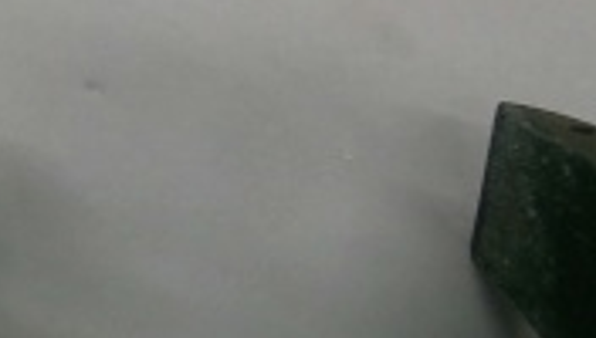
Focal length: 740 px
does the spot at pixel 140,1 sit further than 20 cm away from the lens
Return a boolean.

false

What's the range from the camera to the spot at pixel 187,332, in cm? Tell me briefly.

Roughly 10.0 cm from the viewpoint.

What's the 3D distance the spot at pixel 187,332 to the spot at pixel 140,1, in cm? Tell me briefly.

Close to 5.6 cm.

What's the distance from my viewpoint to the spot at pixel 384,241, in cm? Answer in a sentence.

The spot at pixel 384,241 sits about 11.0 cm away.

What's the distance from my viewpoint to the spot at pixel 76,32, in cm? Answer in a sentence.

It's roughly 11.7 cm from the lens.

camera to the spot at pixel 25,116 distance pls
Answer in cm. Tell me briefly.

Around 10.9 cm.

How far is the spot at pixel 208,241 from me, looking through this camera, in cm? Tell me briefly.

About 10.6 cm.

